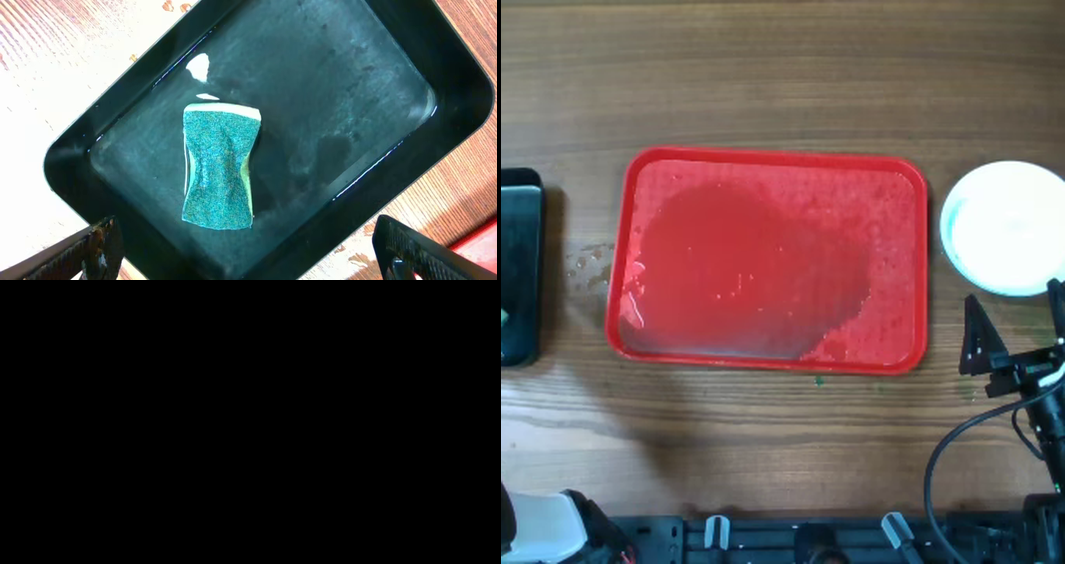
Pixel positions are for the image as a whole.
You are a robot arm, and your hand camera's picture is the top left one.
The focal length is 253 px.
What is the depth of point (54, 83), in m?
0.199
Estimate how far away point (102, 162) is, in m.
0.206
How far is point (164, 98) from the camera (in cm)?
20.1
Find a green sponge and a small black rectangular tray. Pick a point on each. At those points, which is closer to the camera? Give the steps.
Green sponge: at (219, 170), depth ≈ 17.1 cm
Small black rectangular tray: at (435, 86), depth ≈ 20.4 cm
Compare the depths: 17.1 < 20.4
Answer: green sponge
